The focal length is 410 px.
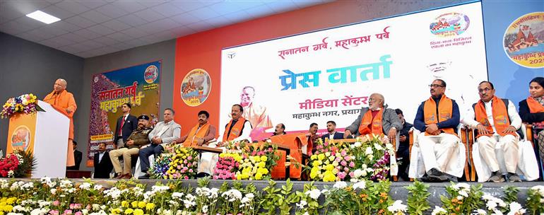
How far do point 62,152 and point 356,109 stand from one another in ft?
13.3

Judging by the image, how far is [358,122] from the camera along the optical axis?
483 cm

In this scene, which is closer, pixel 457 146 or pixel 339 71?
pixel 457 146

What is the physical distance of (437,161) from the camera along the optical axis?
3.83 meters

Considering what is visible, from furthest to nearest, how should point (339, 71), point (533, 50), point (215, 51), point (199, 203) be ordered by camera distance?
point (215, 51) > point (339, 71) > point (533, 50) > point (199, 203)

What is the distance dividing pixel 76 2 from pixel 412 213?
6.99 metres

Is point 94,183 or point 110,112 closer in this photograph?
point 94,183

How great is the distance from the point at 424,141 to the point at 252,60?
12.8ft

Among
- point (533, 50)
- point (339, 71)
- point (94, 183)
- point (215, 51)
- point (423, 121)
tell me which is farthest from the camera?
point (215, 51)

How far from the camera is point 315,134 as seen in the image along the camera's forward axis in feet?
20.4

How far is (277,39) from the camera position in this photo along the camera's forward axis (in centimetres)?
705

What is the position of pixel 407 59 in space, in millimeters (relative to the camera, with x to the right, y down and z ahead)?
(1909, -673, 5789)

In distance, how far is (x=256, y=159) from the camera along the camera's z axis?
143 inches

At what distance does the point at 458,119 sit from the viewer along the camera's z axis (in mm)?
4113

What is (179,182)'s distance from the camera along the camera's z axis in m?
3.03

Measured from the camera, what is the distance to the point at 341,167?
329 centimetres

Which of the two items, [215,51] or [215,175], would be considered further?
[215,51]

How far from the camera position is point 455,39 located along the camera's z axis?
5.54 meters

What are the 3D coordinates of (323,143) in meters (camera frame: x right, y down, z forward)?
(0.44, 0.32, 3.56)

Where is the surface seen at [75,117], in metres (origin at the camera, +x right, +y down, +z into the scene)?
(-4.74, 0.25, 9.89)

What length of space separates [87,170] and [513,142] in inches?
335

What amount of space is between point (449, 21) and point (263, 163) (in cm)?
364

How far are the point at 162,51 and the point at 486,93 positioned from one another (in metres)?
6.59
